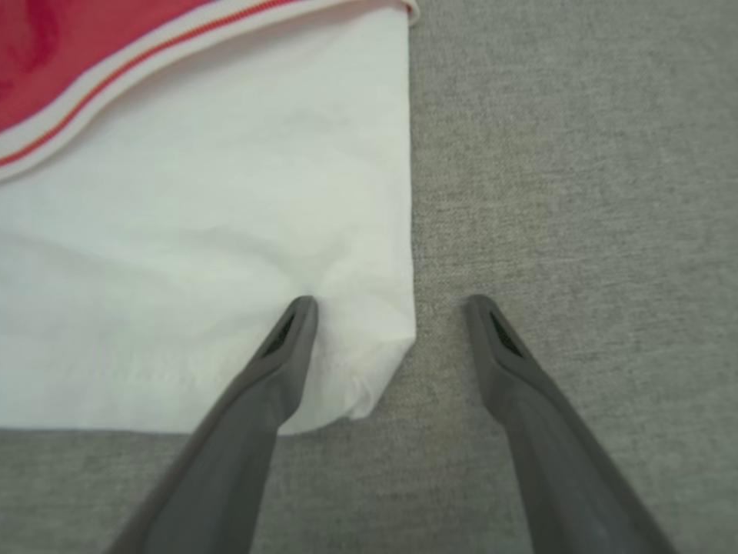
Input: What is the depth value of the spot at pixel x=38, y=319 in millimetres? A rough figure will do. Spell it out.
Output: ninety-six millimetres
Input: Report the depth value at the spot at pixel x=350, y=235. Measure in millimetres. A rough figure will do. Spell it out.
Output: ninety-six millimetres
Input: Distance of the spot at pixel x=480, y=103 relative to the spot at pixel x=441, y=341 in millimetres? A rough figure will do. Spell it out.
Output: seventy-one millimetres
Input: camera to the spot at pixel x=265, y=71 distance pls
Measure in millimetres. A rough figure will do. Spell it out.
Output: one hundred eight millimetres
